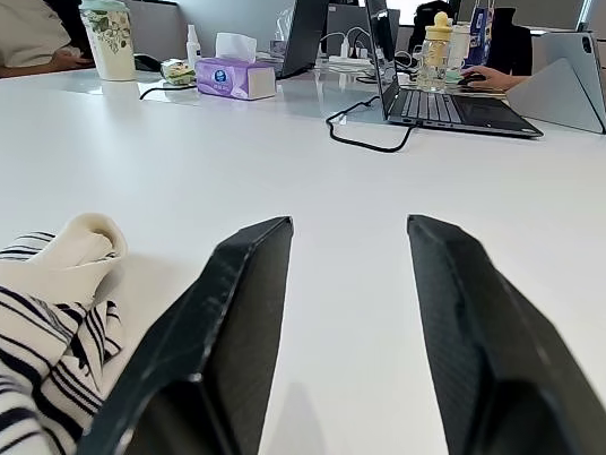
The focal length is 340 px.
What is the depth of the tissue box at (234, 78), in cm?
63.8
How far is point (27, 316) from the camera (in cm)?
12.4
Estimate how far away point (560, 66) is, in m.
0.665
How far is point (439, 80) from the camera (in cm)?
91.6
